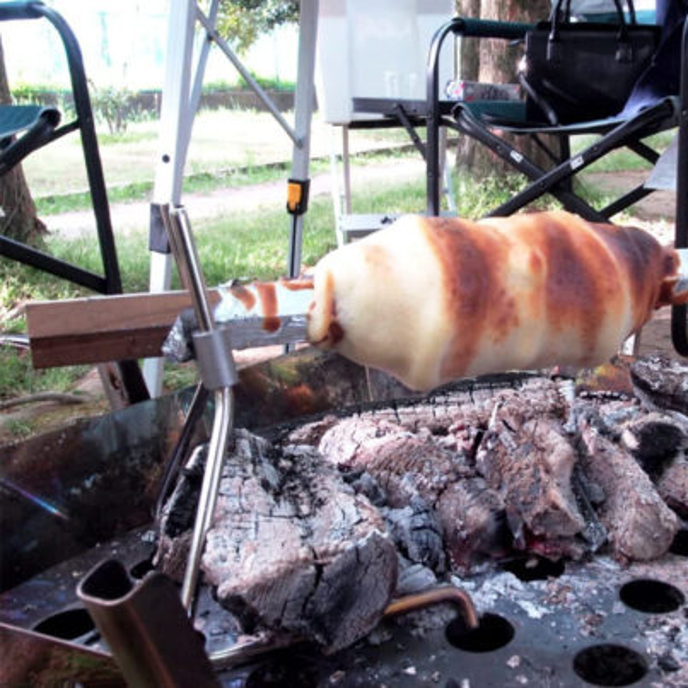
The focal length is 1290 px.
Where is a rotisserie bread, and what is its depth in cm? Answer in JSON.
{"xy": [489, 294], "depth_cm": 81.1}
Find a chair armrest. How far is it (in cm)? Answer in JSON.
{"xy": [489, 28], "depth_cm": 213.1}
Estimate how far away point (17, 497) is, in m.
1.02
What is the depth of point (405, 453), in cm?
113.6
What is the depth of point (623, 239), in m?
0.87
